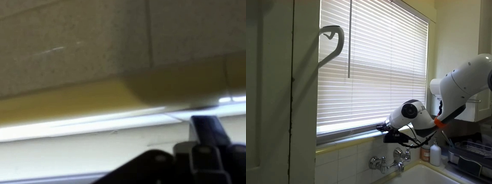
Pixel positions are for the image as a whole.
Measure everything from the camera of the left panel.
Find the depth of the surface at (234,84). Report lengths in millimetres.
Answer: 136 millimetres
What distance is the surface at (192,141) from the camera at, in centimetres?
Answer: 14.5 centimetres
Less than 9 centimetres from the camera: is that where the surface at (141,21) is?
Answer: No
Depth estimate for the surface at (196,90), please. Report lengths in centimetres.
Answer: 14.3 centimetres
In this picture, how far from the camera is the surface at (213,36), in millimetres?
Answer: 141 millimetres
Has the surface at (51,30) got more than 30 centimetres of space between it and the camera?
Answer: No
